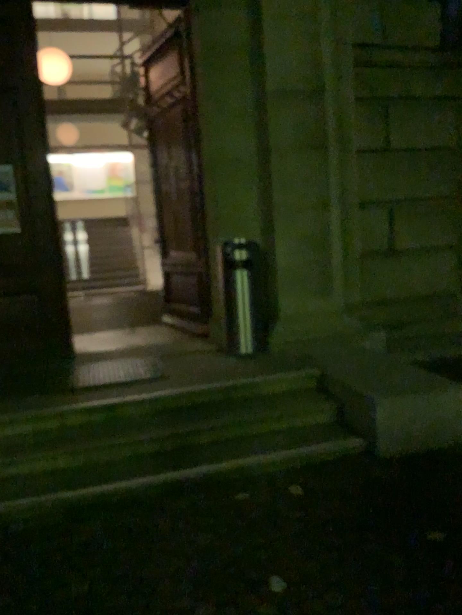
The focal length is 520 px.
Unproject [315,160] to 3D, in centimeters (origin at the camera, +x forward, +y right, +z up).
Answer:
(477, 78, 128)

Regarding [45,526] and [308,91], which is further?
[308,91]

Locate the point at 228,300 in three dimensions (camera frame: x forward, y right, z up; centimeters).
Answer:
(461, -1, 0)

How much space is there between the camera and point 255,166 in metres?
4.93

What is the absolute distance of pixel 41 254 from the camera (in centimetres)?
500

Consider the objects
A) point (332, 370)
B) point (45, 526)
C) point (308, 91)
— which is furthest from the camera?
point (308, 91)

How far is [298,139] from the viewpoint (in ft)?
15.4

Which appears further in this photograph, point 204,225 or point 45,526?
point 204,225

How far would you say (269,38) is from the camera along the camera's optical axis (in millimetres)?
4570

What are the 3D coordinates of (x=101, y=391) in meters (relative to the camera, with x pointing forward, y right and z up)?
(3.90, -0.96, -0.68)

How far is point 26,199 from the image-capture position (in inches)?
190

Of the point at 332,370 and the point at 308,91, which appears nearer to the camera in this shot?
the point at 332,370

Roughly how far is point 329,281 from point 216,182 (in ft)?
4.61

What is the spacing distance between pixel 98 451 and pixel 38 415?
539 millimetres

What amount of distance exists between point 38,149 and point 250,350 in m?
2.73

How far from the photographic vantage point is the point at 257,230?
4988 mm

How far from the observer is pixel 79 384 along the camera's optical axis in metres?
4.05

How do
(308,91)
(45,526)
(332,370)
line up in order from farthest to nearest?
(308,91), (332,370), (45,526)

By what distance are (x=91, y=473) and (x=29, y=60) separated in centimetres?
376

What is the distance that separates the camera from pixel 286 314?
15.9 feet

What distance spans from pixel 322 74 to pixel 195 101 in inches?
46.0

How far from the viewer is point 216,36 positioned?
4695 mm

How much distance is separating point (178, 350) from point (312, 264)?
1.48 meters
